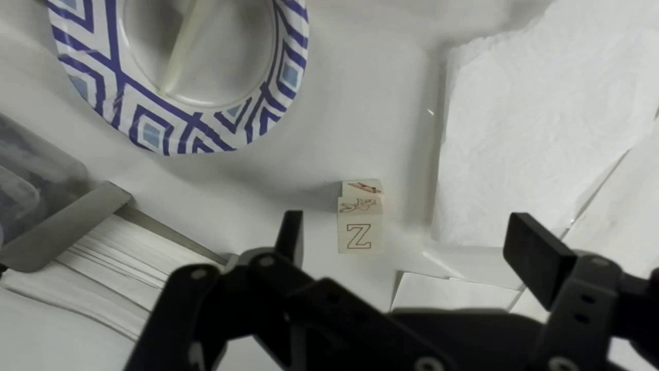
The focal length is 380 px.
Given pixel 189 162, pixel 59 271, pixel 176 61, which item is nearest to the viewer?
pixel 59 271

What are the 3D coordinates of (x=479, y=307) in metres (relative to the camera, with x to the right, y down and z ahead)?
(0.134, 0.109, 0.342)

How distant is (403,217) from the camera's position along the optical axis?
0.310m

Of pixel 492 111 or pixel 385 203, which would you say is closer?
pixel 492 111

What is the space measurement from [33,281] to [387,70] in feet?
0.821

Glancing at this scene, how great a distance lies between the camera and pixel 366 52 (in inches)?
10.25

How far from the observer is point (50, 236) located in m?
0.234

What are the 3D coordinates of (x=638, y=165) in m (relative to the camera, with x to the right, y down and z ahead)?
(0.231, -0.017, 0.285)

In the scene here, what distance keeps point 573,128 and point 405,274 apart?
6.72 inches

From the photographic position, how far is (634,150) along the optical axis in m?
0.280

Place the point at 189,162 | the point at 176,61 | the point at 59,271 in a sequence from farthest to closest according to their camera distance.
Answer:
1. the point at 189,162
2. the point at 176,61
3. the point at 59,271

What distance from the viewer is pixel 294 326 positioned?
95 mm

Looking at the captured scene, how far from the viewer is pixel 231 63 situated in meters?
0.261

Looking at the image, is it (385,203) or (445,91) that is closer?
(445,91)

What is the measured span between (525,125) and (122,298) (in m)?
0.294

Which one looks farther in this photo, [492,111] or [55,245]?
[492,111]

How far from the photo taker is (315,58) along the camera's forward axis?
26.2cm

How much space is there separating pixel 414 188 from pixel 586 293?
0.207 m

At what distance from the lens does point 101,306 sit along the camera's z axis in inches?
8.64

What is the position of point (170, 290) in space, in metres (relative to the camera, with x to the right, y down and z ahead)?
(-0.043, 0.027, 0.101)

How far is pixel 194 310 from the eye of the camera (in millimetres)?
92

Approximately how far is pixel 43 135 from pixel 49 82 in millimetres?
43

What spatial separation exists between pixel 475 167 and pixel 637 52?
12.7 centimetres
